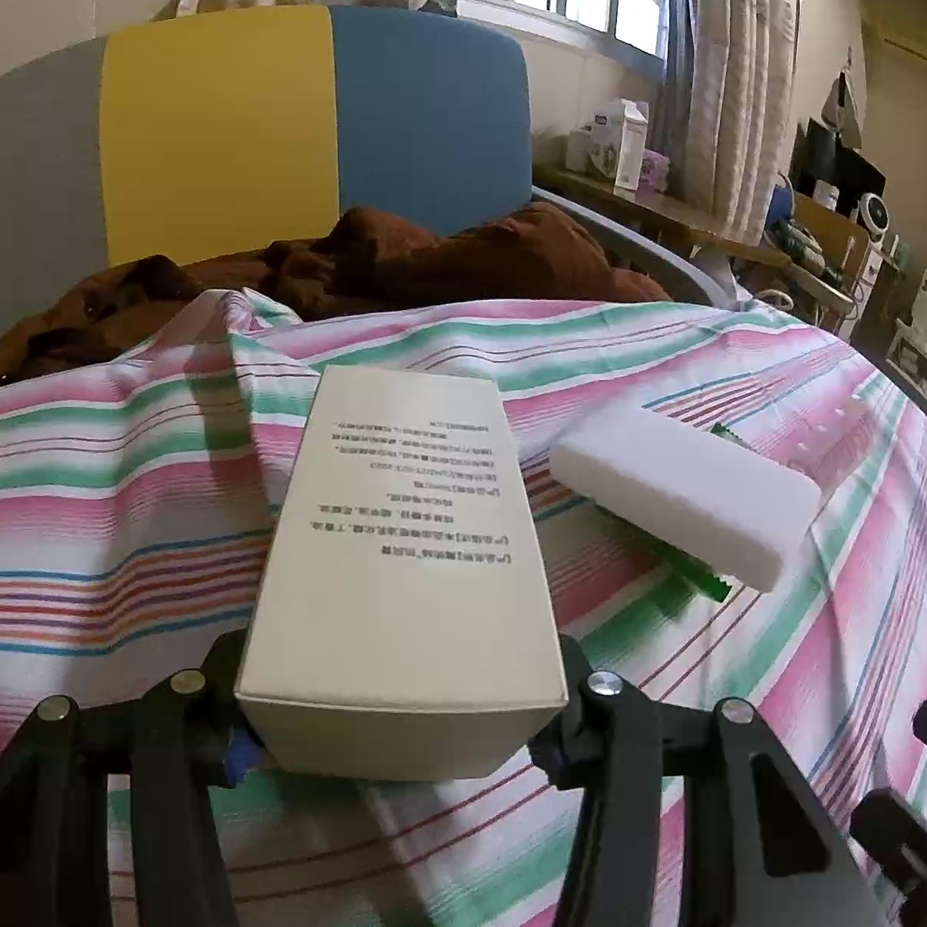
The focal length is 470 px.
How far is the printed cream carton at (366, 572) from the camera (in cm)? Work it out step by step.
Physical size: about 5.1 cm
Opposite edges: (264, 564), (549, 587)
Apparent size = sqrt((549 - 264)^2 + (587 - 564)^2) = 286 px
Depth = focal length * physical size / apparent size = 470 * 5.1 / 286 = 8.4 cm
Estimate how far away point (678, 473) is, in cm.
13.7
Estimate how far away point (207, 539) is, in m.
0.148
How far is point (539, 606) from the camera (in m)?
0.078
